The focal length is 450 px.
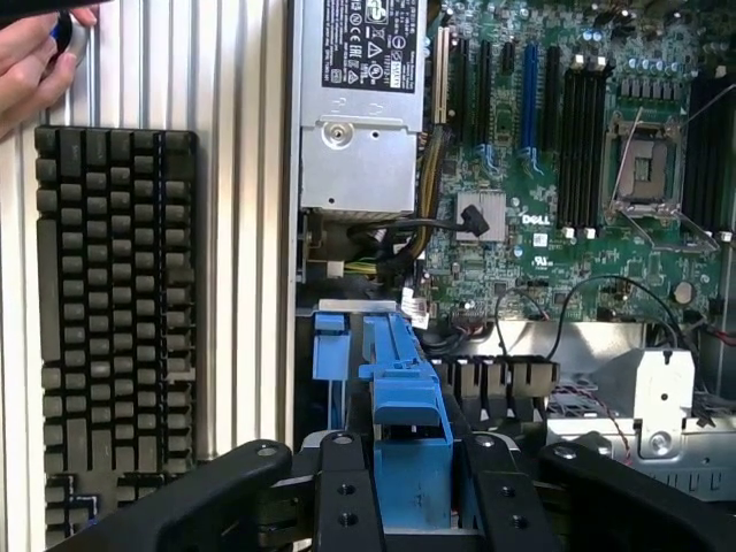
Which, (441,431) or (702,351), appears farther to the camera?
(702,351)

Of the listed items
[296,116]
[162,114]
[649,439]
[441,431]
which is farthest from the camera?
[162,114]

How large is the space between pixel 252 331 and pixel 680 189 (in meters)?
0.423

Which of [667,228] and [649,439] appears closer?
[649,439]

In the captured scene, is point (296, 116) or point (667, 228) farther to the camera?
point (667, 228)

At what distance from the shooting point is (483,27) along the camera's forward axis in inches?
15.54

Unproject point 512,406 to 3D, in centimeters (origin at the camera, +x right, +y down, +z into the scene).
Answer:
(11.0, 9.5, 34.3)

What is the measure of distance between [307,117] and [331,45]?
40 millimetres

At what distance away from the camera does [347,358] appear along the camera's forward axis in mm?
267

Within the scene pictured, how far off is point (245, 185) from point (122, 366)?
0.604 feet

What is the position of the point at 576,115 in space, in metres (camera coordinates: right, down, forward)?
(0.189, -0.149, 0.406)

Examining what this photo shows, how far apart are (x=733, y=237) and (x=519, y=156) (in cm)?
22.1

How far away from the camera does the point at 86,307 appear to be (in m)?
0.370

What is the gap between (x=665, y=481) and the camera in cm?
35.6

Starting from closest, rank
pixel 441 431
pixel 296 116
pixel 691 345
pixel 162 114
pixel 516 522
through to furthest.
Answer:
pixel 516 522
pixel 441 431
pixel 296 116
pixel 162 114
pixel 691 345

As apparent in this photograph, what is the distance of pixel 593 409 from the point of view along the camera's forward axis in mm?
366

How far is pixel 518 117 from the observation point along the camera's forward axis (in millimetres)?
405

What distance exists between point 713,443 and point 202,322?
1.435 ft

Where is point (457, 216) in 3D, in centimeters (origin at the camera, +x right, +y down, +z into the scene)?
(7.8, -5.6, 39.5)

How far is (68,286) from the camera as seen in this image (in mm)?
364

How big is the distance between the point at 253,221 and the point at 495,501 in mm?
357

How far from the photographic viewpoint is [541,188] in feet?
1.351

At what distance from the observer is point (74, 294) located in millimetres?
365
